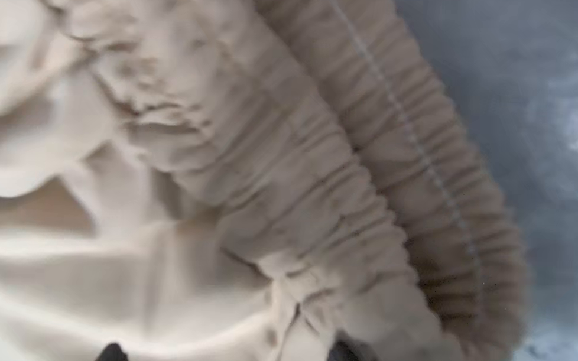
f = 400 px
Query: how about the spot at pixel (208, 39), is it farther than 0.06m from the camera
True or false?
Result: true
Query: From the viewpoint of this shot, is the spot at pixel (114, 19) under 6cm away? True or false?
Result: false
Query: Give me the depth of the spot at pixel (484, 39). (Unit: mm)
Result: The camera is 82mm from the spot at pixel (484, 39).
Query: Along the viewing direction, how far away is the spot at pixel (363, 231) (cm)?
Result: 9.2cm.
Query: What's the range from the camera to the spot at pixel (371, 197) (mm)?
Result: Around 91mm.
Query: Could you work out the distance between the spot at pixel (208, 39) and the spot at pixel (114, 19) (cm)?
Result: I'd say 2.2cm.
